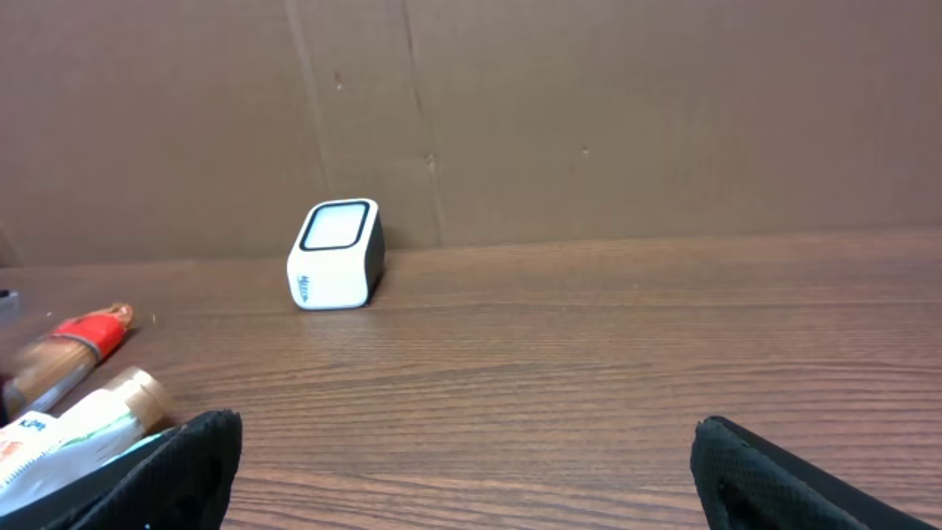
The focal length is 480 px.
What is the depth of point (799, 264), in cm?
50.8
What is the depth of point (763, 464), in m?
0.072
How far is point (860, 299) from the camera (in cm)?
43.8
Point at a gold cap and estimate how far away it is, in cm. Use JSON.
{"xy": [136, 387], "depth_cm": 35.3}
